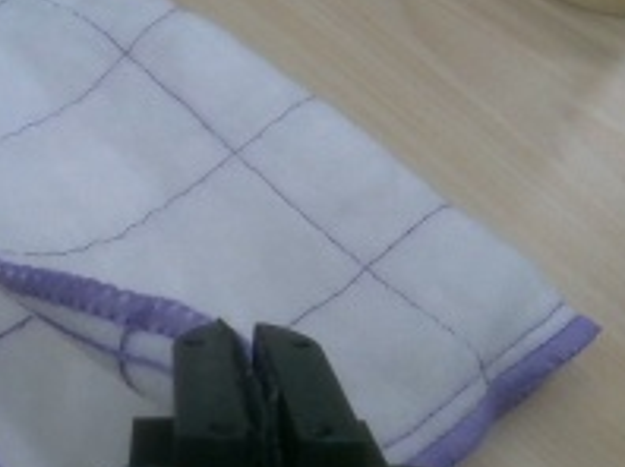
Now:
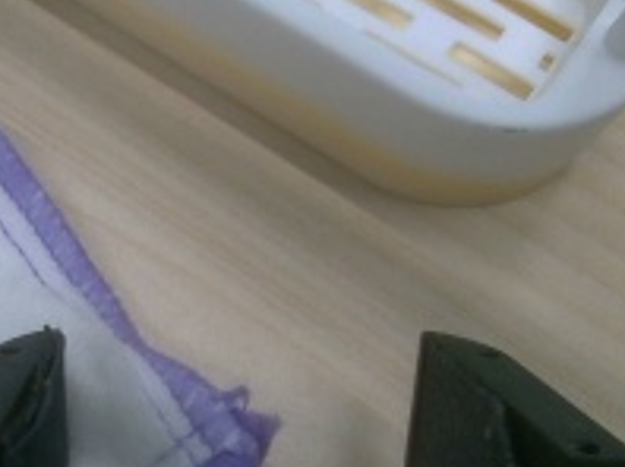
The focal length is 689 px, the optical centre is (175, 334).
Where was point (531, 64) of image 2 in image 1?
out of view
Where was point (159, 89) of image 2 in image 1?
out of view
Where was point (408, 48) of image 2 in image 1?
out of view
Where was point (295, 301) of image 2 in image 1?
[515, 35]
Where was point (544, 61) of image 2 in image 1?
out of view
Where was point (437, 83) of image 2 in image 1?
out of view
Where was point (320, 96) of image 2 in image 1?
out of view
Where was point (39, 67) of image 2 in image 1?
out of view
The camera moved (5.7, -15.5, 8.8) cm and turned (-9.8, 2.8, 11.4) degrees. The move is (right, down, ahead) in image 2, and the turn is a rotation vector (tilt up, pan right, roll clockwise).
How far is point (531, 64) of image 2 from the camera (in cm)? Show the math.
Same point in image 1: out of view, so can't triangulate
Depth by eye ≈ 13.3 cm
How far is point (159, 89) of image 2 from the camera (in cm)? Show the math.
Same point in image 1: out of view, so can't triangulate
Depth by eye ≈ 14.3 cm
